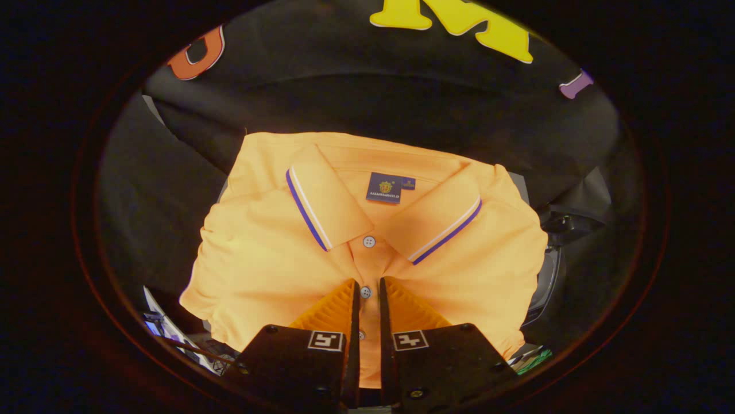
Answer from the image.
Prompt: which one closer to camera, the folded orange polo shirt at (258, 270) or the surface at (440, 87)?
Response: folded orange polo shirt at (258, 270)

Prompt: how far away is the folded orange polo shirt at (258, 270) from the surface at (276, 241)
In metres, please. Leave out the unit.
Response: 0.036

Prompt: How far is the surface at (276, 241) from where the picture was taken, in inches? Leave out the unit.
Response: 5.3

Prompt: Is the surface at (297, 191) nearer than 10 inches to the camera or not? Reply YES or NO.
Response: YES.

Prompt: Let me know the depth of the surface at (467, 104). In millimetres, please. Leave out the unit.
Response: 380

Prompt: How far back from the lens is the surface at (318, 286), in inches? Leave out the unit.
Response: 5.0

